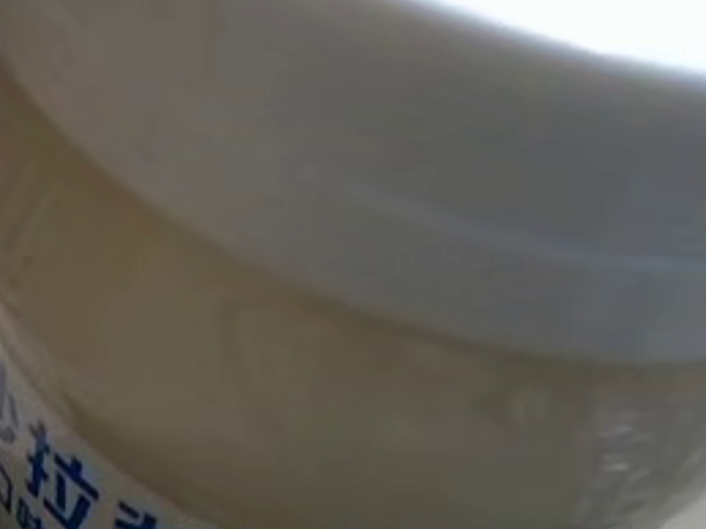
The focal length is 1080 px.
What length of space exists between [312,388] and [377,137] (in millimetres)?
13

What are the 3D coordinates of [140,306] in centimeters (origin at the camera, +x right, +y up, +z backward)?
(-1.1, -0.2, -5.6)

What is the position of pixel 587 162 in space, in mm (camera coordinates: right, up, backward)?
(10, 4, -51)

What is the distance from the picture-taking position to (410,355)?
0.180ft

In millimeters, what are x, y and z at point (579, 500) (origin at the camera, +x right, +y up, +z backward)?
(12, -13, -60)

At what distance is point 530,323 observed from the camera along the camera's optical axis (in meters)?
0.054

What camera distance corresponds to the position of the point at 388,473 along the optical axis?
57mm

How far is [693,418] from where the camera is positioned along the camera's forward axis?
0.201 feet

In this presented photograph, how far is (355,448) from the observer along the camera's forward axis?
56 millimetres

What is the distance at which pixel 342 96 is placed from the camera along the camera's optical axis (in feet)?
0.166

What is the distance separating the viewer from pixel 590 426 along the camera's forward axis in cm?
5.8

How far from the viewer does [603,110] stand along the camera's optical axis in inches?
1.98

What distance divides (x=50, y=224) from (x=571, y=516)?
3.3 cm

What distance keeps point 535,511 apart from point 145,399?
22 mm

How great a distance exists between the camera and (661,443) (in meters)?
0.061
